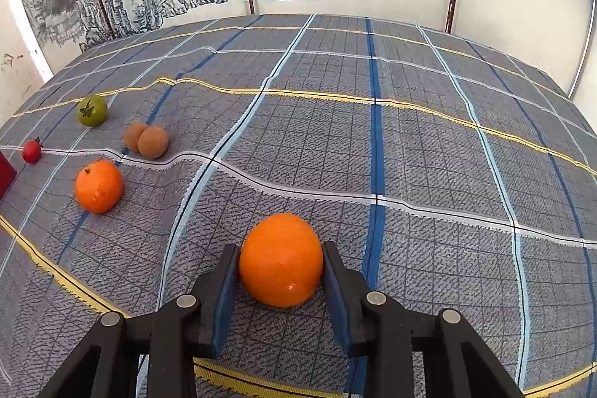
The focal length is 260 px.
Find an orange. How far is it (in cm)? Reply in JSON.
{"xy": [281, 259], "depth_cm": 9.7}
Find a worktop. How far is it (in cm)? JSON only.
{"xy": [363, 151], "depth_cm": 17.1}
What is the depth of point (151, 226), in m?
0.15
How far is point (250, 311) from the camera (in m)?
0.11
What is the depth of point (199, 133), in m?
0.17
